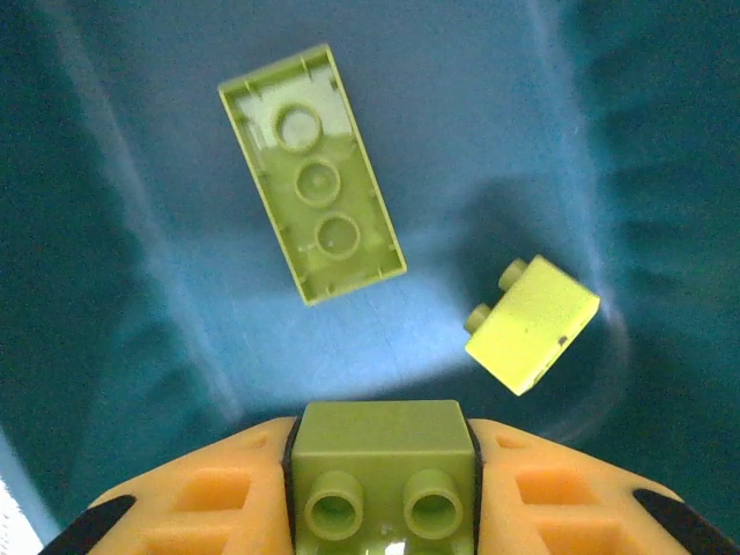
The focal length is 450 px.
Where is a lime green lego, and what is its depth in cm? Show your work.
Pixel: (289, 110)
Endpoints: (272, 65), (352, 290)
Apparent span = √((352 - 272)² + (290 - 65)²) = 239 px
Actual span ≈ 6.3 cm
Distance from the camera = focal length × actual span / apparent span = 450 × 6.3 / 239 = 11.9 cm
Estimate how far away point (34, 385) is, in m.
0.10
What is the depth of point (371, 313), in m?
0.14
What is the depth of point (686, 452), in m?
0.12
